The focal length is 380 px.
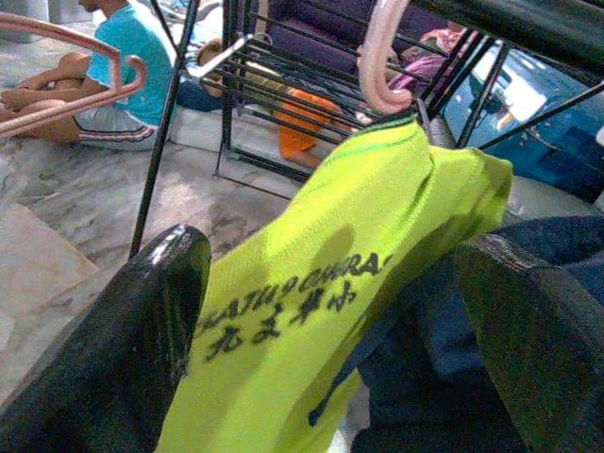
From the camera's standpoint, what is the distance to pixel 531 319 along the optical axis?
72 mm

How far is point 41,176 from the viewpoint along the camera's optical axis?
1100 mm

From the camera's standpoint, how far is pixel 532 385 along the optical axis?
73mm

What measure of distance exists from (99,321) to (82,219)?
44.50 inches

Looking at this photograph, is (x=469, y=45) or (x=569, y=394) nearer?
(x=569, y=394)

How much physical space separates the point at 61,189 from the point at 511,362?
1.258 meters

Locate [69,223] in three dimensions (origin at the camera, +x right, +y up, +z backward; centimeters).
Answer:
(-62.5, -0.4, -101.2)

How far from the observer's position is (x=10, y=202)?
3.295ft

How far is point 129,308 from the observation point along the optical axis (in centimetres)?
6.4

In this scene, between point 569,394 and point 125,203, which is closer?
point 569,394

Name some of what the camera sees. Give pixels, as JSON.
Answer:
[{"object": "shirt", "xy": [311, 312]}]

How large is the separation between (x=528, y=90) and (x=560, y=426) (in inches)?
37.28

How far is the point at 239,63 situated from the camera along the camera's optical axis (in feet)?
3.057

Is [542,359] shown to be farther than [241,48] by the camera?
No

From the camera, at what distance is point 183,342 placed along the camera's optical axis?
82 mm

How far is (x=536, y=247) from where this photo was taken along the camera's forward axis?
203 mm

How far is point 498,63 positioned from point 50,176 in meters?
1.181

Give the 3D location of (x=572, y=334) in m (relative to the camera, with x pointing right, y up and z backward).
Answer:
(0.044, -0.018, -0.062)
